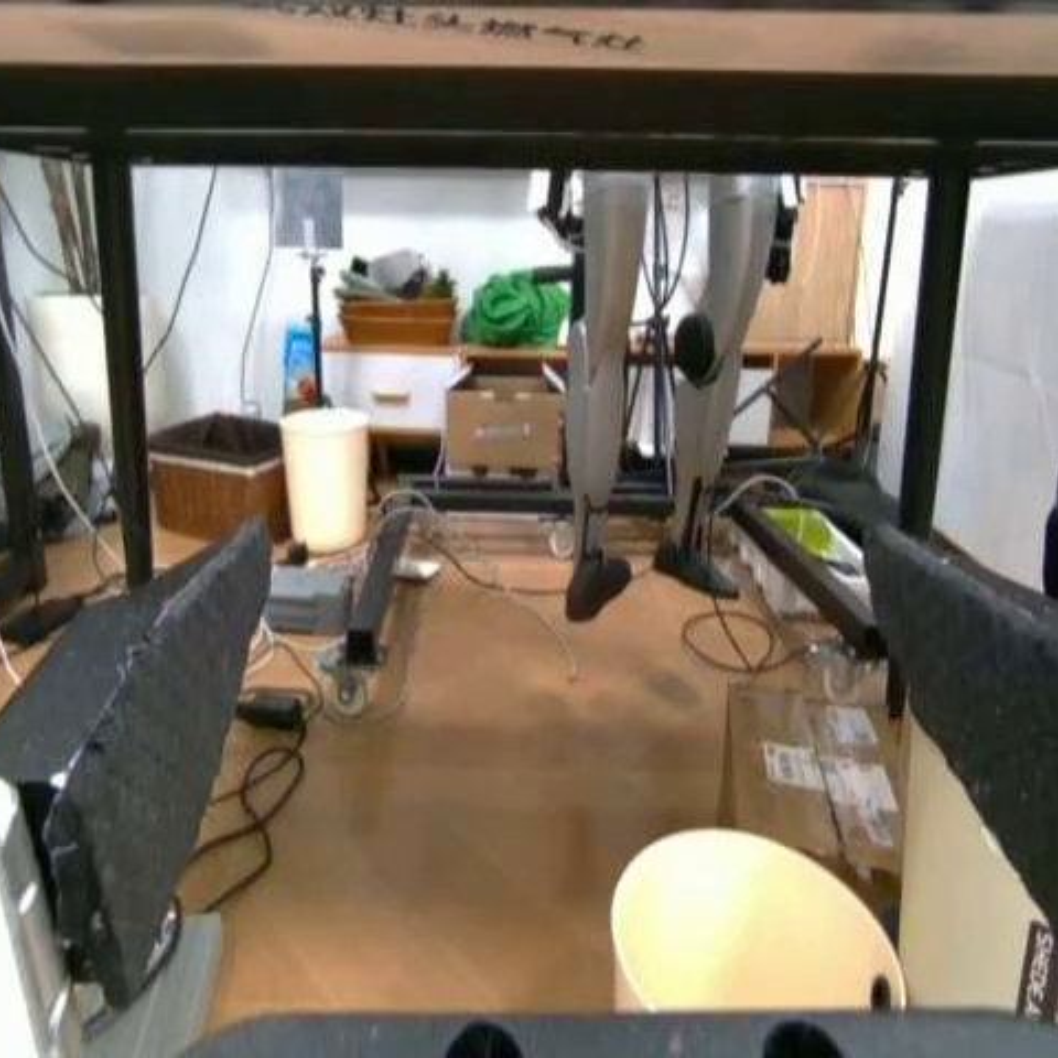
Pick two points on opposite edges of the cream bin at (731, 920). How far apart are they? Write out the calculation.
Physical span ≈ 22.4 cm
Edges: (611, 920), (878, 920)
Span in pixels = 878 − 611 = 267 px
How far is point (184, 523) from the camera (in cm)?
208.4
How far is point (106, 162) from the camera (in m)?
0.95
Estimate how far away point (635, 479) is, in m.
2.22
